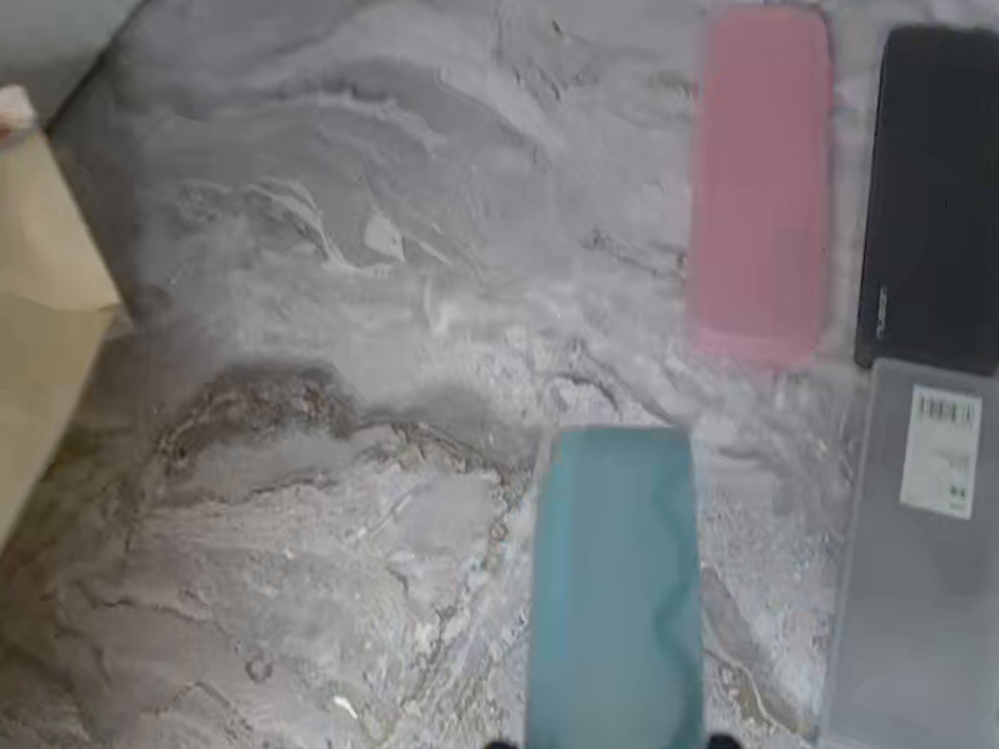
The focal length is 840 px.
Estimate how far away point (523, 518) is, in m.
0.440
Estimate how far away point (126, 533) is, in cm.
46.3
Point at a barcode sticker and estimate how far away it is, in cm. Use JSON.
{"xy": [946, 453], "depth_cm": 40.2}
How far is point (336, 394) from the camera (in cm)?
48.0
